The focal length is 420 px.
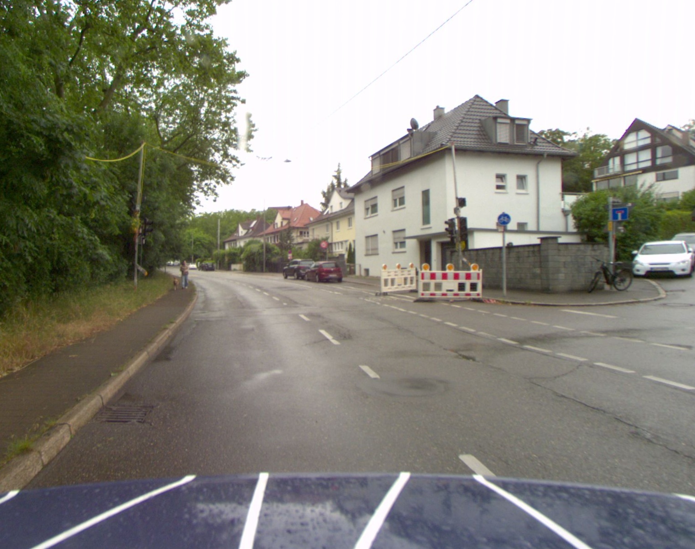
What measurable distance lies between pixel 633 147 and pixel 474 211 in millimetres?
45344

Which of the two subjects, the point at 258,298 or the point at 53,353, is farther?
the point at 258,298

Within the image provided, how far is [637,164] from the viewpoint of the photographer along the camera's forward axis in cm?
5974

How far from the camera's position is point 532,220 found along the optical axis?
27.6 metres

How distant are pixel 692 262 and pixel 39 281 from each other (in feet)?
78.1

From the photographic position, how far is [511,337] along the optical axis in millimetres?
9510

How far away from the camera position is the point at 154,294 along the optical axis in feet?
47.9

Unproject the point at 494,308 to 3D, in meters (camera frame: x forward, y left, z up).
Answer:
(14.37, -4.42, -1.04)

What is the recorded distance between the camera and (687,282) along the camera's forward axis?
19466 millimetres

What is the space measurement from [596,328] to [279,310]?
818cm

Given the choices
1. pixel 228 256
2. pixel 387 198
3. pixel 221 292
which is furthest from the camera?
pixel 228 256

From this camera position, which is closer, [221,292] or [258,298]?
[258,298]

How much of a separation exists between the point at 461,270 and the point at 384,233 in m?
14.5

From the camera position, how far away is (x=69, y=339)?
682cm

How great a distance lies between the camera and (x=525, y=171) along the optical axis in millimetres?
27343

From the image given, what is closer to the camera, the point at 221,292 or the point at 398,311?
the point at 398,311

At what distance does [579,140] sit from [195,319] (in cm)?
8123

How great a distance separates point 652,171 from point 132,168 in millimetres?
61775

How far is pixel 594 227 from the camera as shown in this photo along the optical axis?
23.9 meters

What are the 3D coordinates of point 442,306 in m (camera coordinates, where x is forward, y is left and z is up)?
(14.76, -2.95, -1.04)

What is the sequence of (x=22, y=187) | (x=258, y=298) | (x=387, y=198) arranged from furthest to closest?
(x=387, y=198)
(x=258, y=298)
(x=22, y=187)

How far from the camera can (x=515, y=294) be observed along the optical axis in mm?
16778

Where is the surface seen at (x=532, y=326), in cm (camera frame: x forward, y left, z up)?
(1058, -405, -119)
